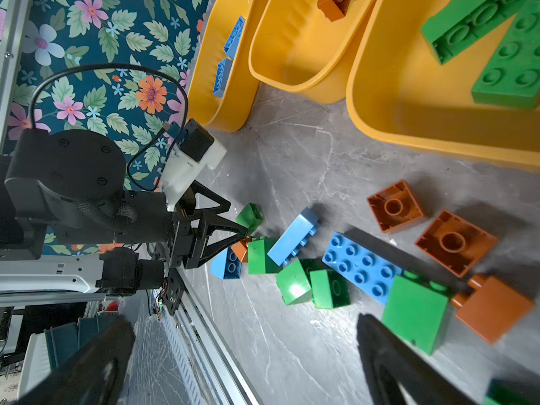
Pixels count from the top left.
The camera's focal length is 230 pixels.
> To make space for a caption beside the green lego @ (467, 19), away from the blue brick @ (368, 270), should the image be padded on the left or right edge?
right
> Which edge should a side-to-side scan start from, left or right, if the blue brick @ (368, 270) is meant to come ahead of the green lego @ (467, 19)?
left
